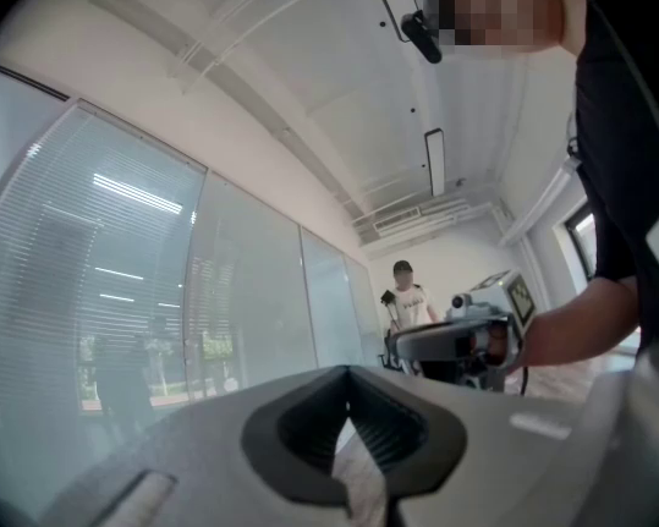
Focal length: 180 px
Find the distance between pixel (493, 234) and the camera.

Around 270 cm.

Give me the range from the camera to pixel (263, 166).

Around 170 cm.

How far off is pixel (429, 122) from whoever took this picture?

Around 186 cm.

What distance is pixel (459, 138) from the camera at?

Around 202 cm.

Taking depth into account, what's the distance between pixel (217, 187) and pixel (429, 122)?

Around 249 cm.

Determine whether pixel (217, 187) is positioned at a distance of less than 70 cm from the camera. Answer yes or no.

No.

